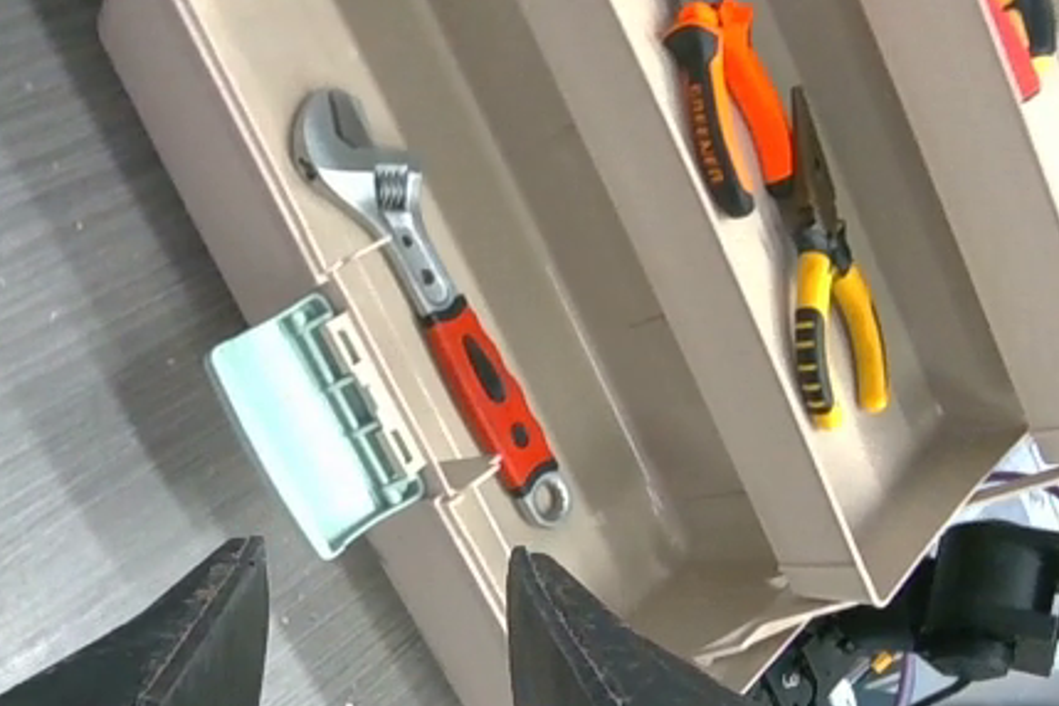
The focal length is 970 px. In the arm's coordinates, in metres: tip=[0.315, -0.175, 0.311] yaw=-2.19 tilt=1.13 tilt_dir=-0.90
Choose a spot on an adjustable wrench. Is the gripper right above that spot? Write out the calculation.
Adjustable wrench: at (373, 181)
Where the gripper would land: (32, 591)
Error right in the picture ≈ 0.143 m
Error up in the picture ≈ 0.205 m
Picture right, in the arm's axes = (cos(yaw), sin(yaw)) = (cos(-2.19), sin(-2.19)) = (-0.580, -0.814)
Picture up, in the arm's axes = (-sin(yaw), cos(yaw)) = (0.814, -0.580)
Move = error right × picture right + error up × picture up = 0.143 × (-0.580, -0.814) + 0.205 × (0.814, -0.580) = (0.084, -0.235) m
New position = tip + move = (0.315, -0.175) + (0.084, -0.235) = (0.399, -0.410) m
Length of the move = √(0.084² + (-0.235)²) = 0.250 m
Lined up (within 0.02 m)? 0.250 ≥ 0.02, so no
